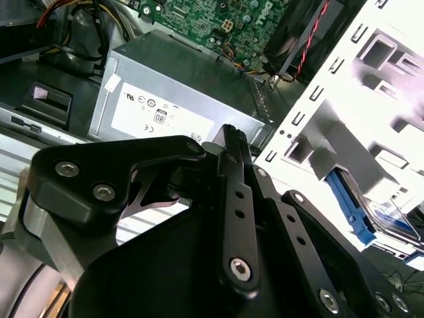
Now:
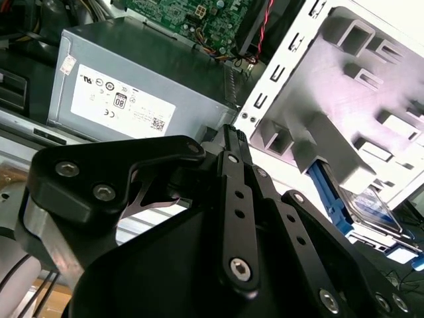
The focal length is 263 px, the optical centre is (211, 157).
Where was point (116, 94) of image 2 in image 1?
[157, 110]
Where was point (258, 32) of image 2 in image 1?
[298, 54]
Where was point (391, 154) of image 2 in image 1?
[406, 162]
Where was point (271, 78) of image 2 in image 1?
[310, 98]
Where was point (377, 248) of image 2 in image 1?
[397, 255]
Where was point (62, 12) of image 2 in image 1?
[91, 25]
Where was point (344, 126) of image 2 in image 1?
[362, 135]
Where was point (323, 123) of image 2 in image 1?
[341, 131]
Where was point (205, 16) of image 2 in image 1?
[231, 30]
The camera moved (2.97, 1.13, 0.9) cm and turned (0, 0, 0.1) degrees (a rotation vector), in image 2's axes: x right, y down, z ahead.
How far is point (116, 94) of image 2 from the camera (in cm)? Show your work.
In image 1: (157, 110)
Lens distortion: small
Corrected for the turn = (157, 110) rotated by (0, 0, -0.1) degrees = (157, 110)
Disparity in x = 157 − 116 = 41 px
Pixels from centre = 157 − 211 = -54 px
Depth = (focal length × move right − pixels from centre × move ahead) ÷ disparity = (263 × 2.97 − (-54) × 0.9) ÷ 41 = (781.11 − (-48.6)) ÷ 41 = 829.71 ÷ 41 = 20.2 cm
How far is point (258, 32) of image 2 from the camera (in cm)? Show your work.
In image 1: (298, 54)
Lens distortion: small
Corrected for the turn = (298, 54) rotated by (0, 0, -0.1) degrees = (298, 54)
Disparity in x = 298 − 258 = 40 px
Pixels from centre = 298 − 211 = 87 px
Depth = (focal length × move right − pixels from centre × move ahead) ÷ disparity = (263 × 2.97 − 87 × 0.9) ÷ 40 = (781.11 − 78.3) ÷ 40 = 702.81 ÷ 40 = 17.6 cm
